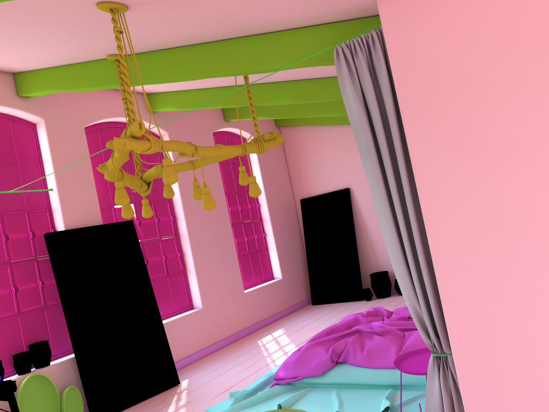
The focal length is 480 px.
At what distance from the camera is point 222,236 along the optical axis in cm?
814

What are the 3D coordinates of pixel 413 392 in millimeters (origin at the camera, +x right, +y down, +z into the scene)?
(1258, 1640, 4299)

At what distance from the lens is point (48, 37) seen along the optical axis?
12.7 feet

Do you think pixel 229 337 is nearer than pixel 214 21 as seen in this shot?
No

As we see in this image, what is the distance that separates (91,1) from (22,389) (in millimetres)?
4040

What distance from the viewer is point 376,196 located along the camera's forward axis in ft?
9.95

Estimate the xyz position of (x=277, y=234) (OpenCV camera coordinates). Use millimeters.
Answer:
(70, 454, 9536)

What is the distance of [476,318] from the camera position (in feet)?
8.69

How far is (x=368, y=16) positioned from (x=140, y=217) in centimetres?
487

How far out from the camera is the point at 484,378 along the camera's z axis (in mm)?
2654

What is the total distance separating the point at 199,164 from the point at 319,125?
5.93 metres

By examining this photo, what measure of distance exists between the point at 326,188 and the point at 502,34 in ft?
24.2

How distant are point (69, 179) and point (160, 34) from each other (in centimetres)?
297

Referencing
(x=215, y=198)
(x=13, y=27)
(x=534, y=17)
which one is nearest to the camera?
(x=534, y=17)

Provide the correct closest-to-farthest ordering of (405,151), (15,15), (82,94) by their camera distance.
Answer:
(405,151) → (15,15) → (82,94)

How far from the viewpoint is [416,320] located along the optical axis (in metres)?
2.96

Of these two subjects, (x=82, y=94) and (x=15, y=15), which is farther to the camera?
(x=82, y=94)

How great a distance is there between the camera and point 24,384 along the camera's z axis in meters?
4.98

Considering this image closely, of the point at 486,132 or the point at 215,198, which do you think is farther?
the point at 215,198

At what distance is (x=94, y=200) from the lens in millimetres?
6216

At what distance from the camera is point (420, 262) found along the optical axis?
2816 mm

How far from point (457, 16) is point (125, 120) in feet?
18.0

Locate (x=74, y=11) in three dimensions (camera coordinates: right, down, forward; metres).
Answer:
(-1.33, -1.33, 3.17)
